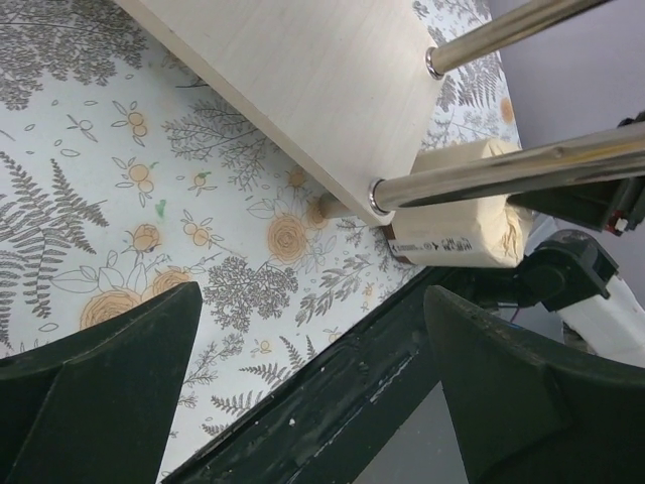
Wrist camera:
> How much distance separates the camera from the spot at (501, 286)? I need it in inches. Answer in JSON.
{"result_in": 18.6}
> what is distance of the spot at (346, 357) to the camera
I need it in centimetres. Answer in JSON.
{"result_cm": 38.1}
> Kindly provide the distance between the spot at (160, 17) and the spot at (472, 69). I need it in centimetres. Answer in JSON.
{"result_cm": 46.8}
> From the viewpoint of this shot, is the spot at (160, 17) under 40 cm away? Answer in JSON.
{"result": true}
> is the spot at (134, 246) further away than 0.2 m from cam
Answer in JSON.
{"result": true}
